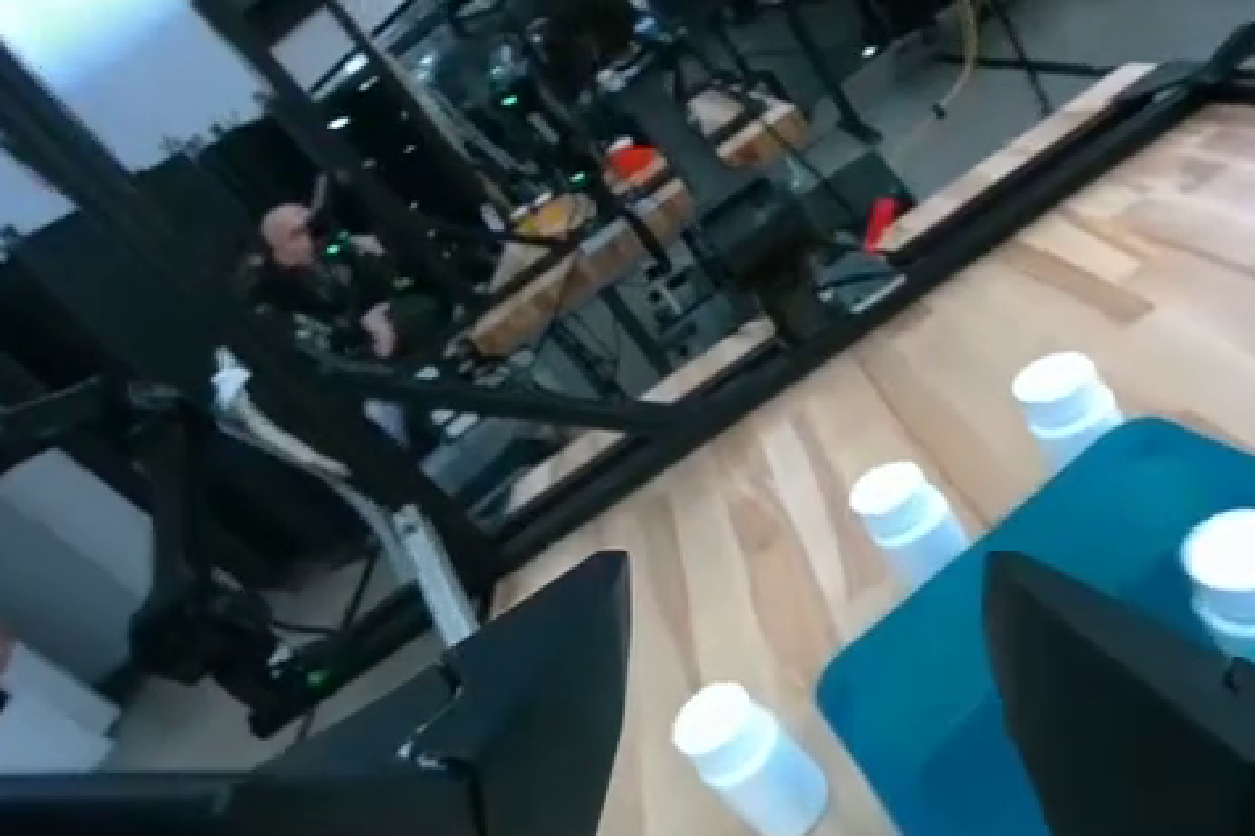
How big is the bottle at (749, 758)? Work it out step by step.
Physical size ≈ 8.0 cm
Opposite edges: (690, 699), (815, 824)
Size in the image = √((815 - 690)² + (824 - 699)²) = 177 px
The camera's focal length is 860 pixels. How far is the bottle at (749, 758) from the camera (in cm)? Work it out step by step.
Distance = focal length × physical size / size in the image = 860 × 8.0 / 177 = 38.9 cm
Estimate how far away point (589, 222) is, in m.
1.820
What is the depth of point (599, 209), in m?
1.822
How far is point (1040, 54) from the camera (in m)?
3.717
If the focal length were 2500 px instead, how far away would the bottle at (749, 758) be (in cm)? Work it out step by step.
Distance = focal length × physical size / size in the image = 2500 × 8.0 / 177 = 113.0 cm
